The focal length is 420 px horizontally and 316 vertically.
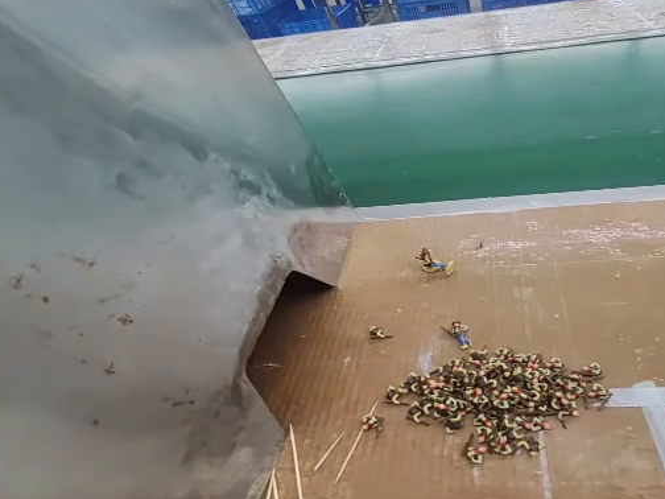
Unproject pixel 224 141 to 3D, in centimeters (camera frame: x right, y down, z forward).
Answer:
(-6.0, -8.6, 28.7)

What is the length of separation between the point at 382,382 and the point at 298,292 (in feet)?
0.492

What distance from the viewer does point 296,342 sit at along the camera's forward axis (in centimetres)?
38.2

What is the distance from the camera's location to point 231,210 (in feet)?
0.959

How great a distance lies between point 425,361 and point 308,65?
971 mm

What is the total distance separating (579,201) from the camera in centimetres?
37.9

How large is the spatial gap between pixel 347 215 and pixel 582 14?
958 millimetres

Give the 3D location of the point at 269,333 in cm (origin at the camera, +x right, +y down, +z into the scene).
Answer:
(-4.9, 9.6, 40.4)

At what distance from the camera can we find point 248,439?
28.5 cm

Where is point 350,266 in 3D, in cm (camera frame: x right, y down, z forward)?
(2.1, 2.2, 43.2)

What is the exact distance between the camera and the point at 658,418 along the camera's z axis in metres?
0.219

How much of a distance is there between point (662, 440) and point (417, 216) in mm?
338

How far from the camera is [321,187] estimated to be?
39.9 cm

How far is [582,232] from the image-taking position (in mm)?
352

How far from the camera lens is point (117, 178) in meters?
0.229

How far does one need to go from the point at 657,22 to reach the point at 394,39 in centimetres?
58.8

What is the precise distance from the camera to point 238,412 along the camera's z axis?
0.279m
